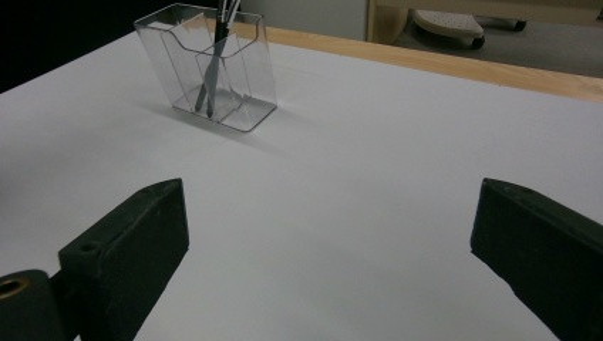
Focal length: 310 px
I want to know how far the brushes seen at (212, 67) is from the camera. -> 28.2cm.
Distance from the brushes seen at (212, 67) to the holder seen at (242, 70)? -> 2.7cm.
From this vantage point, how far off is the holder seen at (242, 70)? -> 28.7cm.
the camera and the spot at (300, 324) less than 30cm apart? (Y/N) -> Y.
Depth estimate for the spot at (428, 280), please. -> 20.2cm.
